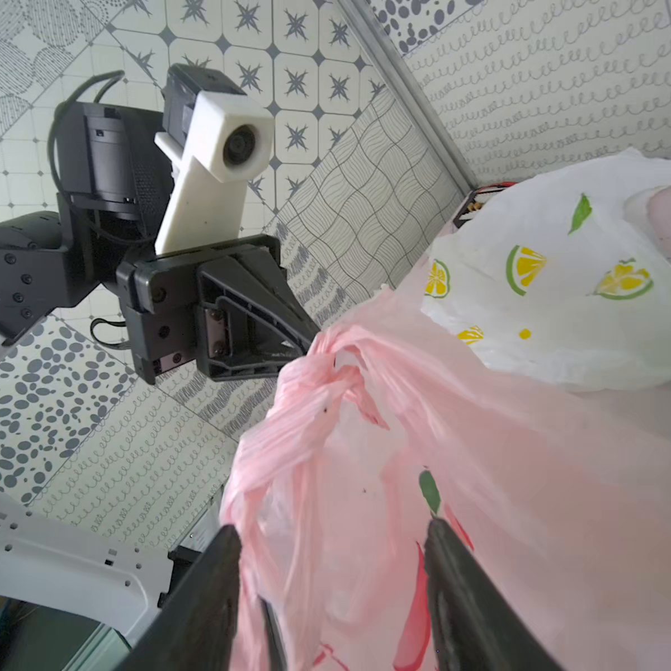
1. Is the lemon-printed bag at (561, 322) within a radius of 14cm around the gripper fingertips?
no
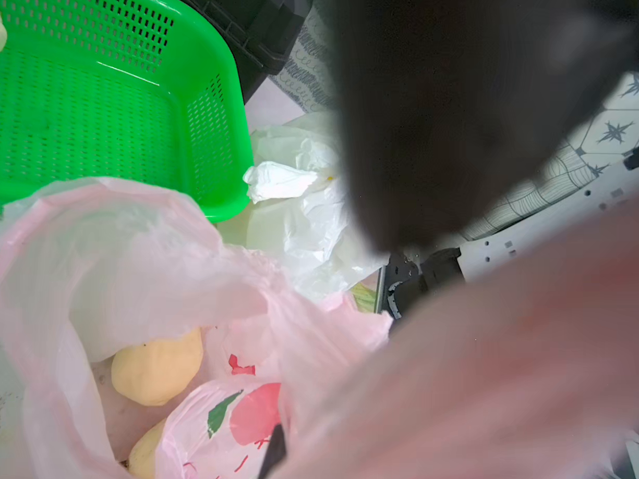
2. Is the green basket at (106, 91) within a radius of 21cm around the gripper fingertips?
no
